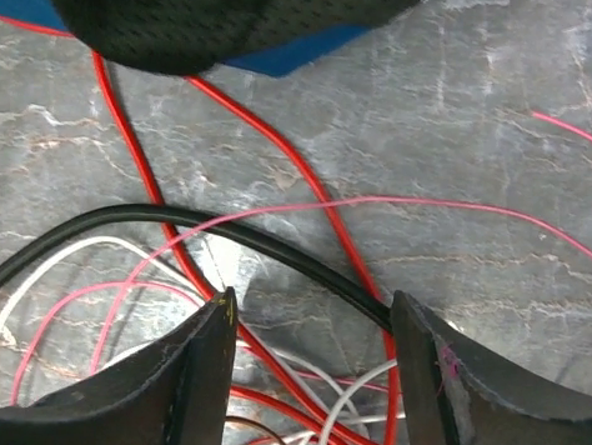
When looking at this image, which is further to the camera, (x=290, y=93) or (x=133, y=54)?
(x=290, y=93)

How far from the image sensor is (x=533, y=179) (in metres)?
0.153

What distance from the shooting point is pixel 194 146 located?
0.550 feet

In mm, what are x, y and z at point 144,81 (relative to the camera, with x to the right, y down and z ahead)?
(-51, -48, 170)

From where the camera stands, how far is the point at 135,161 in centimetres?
16.9

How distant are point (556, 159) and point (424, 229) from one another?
1.88 inches

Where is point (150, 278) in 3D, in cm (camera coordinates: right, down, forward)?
(-4.9, 1.9, 16.9)

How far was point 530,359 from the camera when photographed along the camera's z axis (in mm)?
152

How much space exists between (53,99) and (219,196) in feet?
0.224

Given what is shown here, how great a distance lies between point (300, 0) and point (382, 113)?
0.076 meters

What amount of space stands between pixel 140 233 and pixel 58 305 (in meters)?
0.039

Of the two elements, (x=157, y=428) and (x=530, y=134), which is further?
(x=530, y=134)

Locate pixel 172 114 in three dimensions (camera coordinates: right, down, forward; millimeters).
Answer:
(-41, -37, 169)

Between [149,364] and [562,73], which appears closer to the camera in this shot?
[149,364]

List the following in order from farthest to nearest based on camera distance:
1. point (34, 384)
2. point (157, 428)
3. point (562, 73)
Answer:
point (34, 384) > point (562, 73) > point (157, 428)

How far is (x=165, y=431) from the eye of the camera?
7.7 centimetres

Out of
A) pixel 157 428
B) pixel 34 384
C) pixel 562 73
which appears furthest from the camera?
pixel 34 384

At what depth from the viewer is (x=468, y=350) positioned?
95 mm

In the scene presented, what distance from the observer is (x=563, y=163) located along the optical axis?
152mm

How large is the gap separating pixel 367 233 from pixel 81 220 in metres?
0.096

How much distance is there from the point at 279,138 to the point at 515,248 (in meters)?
0.085

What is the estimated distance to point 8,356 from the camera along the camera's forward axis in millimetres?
175

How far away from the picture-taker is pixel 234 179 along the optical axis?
6.52 inches
